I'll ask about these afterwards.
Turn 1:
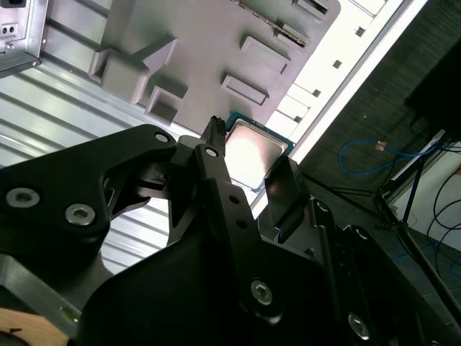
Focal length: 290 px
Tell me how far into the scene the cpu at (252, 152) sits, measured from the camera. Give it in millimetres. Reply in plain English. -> I'd say 161 millimetres.
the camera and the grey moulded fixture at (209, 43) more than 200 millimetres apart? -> Yes
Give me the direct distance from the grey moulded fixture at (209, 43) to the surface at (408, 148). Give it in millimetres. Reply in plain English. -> Somewhere around 1324 millimetres.
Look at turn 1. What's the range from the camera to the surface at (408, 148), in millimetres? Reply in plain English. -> The depth is 1325 millimetres.
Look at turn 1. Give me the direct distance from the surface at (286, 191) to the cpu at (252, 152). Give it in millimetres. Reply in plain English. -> Roughly 31 millimetres in a straight line.
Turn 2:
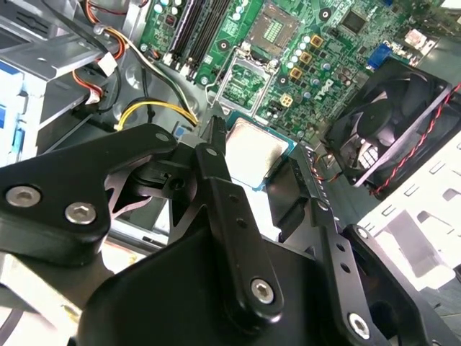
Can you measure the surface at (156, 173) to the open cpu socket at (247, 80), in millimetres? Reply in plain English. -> Around 241 millimetres, point to point.
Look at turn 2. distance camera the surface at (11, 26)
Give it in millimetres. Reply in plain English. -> 210 millimetres.
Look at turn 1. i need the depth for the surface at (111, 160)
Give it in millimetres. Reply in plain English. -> Maybe 86 millimetres.
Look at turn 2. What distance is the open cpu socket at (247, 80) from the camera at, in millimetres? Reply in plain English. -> That's 320 millimetres.
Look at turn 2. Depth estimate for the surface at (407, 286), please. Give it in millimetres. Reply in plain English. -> It's 98 millimetres away.
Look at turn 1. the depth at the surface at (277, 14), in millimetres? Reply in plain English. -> Estimated at 303 millimetres.
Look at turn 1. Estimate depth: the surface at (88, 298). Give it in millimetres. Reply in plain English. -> Depth: 62 millimetres.
